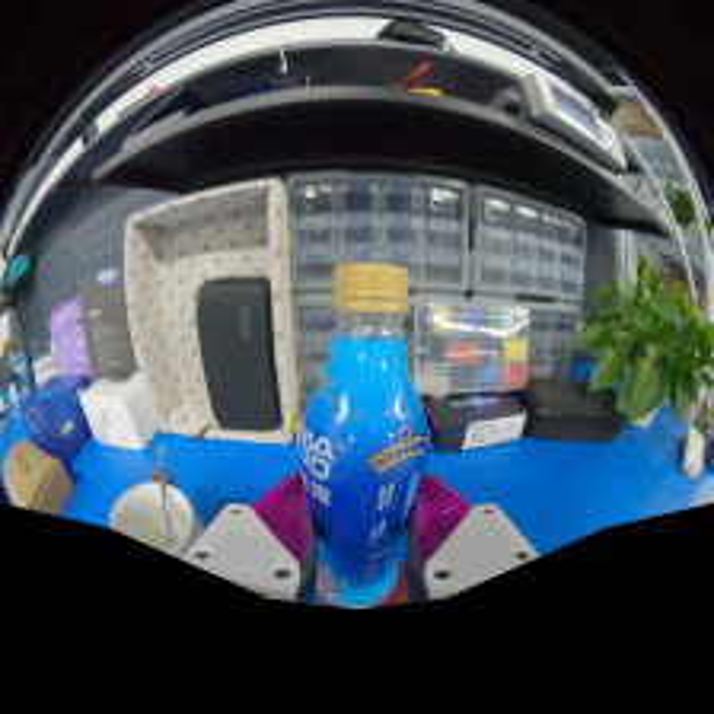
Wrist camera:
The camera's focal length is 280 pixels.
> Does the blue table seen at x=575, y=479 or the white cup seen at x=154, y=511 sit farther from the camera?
Between the blue table seen at x=575, y=479 and the white cup seen at x=154, y=511, the one lying at greater depth is the blue table.
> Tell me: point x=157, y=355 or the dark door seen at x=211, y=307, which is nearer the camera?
Comparing point x=157, y=355 with the dark door seen at x=211, y=307, the nearer to the camera is the dark door seen at x=211, y=307.
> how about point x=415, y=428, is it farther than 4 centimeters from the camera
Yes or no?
Yes
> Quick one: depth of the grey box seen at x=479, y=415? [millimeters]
The grey box seen at x=479, y=415 sits 351 millimeters from the camera.
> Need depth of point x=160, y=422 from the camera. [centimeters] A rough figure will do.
The camera sees point x=160, y=422 at a depth of 36 centimeters.
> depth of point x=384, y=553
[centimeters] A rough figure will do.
Relative to the camera, point x=384, y=553 sits at a depth of 10 centimeters.
